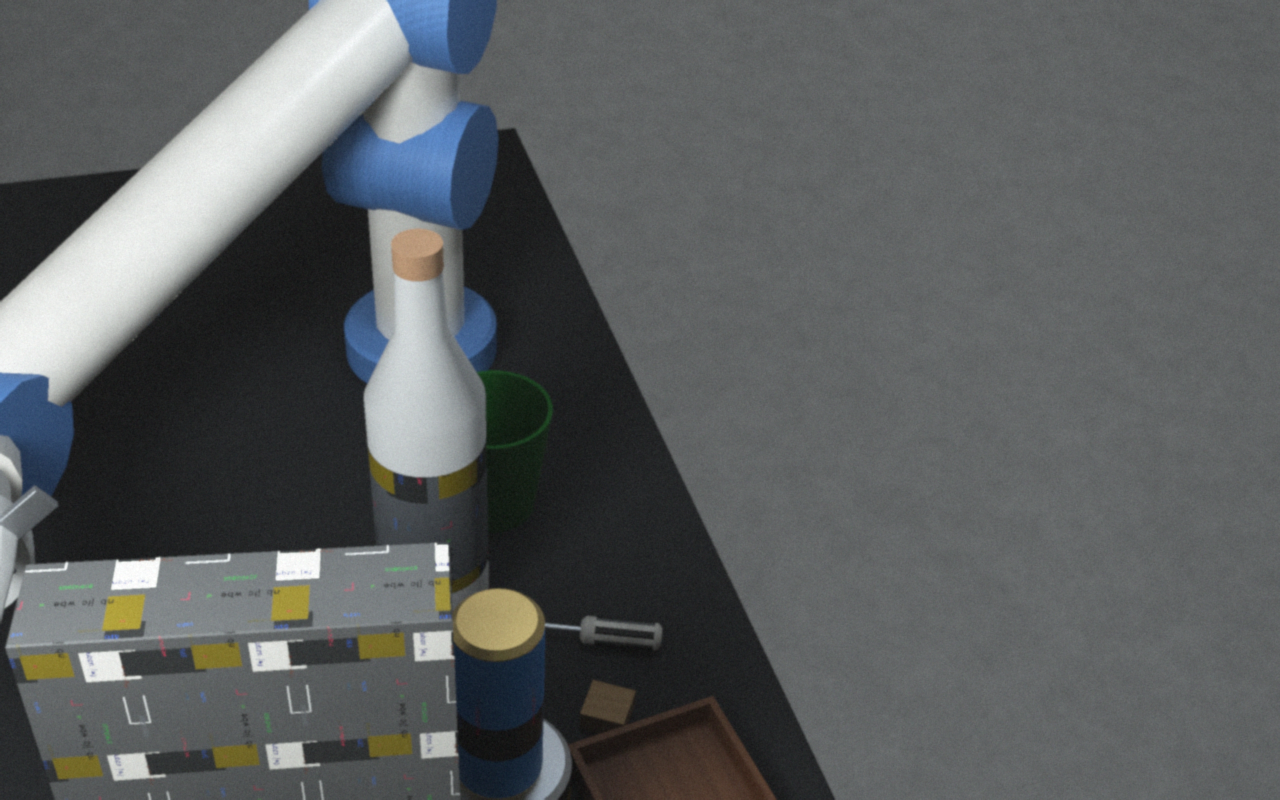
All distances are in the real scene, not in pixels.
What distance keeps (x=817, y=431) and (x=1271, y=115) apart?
158.1 cm

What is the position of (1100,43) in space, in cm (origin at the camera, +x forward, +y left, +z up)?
(358.1, -108.7, 84.1)

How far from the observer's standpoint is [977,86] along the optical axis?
3.385 metres

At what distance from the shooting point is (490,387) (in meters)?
1.128

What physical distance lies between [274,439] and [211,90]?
7.216 ft

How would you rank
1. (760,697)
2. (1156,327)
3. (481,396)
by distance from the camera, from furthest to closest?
(1156,327)
(760,697)
(481,396)

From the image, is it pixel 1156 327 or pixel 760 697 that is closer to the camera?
pixel 760 697

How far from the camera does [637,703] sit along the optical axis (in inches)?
39.89

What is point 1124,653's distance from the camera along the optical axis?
212.0cm

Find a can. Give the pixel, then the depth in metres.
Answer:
[499, 692], 0.840 metres

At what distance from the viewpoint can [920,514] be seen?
231.5cm

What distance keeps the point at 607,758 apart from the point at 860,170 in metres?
2.268

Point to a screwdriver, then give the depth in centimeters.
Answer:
[617, 632], 103.6 centimeters

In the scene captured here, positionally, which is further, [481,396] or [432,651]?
[481,396]

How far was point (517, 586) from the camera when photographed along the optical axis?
1.089 meters

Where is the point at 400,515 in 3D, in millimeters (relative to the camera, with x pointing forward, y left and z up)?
(978, 154, -74)

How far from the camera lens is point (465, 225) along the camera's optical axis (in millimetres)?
1164

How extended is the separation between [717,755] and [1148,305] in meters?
2.033

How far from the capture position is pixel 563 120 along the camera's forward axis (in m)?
3.174
